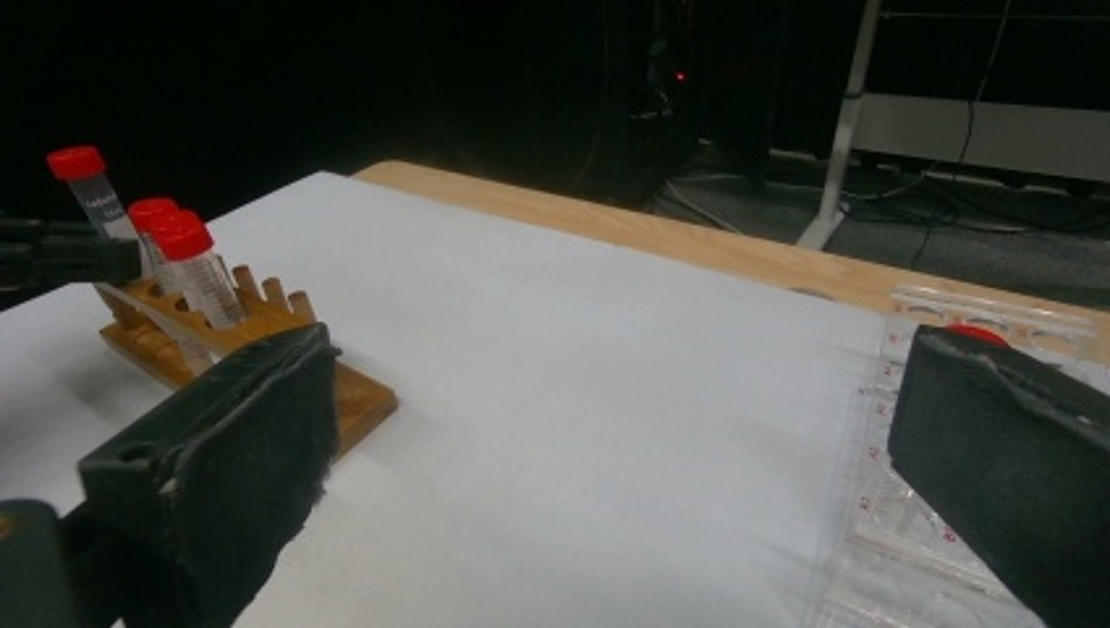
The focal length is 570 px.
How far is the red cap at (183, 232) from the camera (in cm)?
24.3
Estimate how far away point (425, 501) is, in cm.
28.6
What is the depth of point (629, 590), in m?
0.241
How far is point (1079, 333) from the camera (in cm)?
24.3
